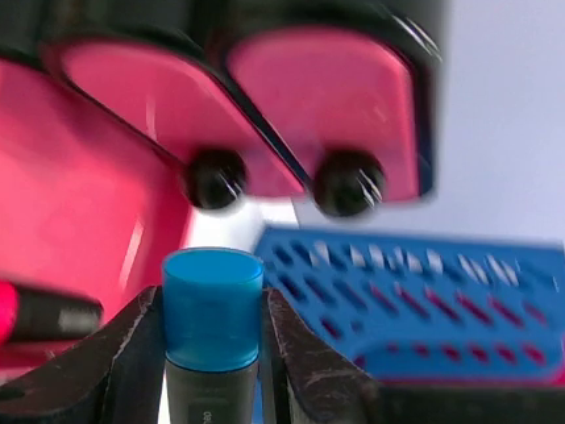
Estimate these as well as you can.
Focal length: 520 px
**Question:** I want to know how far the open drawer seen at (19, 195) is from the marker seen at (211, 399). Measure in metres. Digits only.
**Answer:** 0.142

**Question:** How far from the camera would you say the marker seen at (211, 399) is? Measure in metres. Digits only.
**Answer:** 0.148

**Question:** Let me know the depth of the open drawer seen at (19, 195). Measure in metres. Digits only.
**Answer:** 0.227

